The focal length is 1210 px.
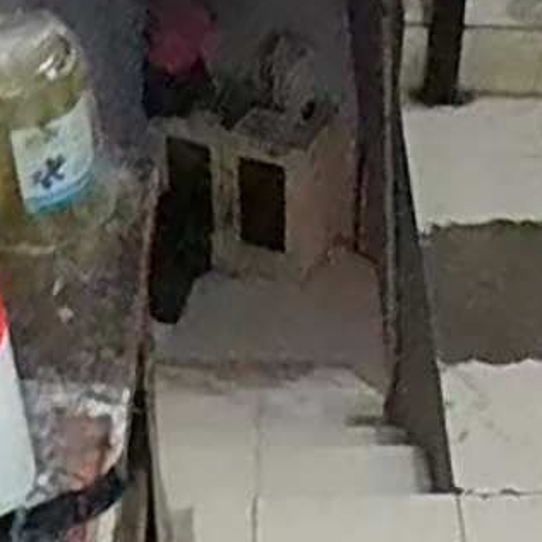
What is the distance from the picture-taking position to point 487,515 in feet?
5.512

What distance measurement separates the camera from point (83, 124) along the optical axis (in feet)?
3.076

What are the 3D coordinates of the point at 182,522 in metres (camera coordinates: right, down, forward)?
(-0.130, 0.367, 1.754)

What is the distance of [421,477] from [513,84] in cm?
105.5

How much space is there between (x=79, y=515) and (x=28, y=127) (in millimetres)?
286

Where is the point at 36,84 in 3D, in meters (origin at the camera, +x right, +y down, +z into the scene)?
(-0.160, -0.127, 0.871)

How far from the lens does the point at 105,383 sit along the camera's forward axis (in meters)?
0.835

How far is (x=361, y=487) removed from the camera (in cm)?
171.8

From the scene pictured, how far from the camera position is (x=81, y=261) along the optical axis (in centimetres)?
93.2

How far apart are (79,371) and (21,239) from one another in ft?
0.426

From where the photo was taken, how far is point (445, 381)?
77.33 inches

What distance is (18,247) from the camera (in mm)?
920

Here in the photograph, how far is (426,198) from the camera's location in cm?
251.2

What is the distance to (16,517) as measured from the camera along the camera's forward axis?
0.725m

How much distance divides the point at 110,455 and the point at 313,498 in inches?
38.73

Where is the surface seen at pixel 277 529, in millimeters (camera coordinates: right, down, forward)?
(8, 375, 1735)
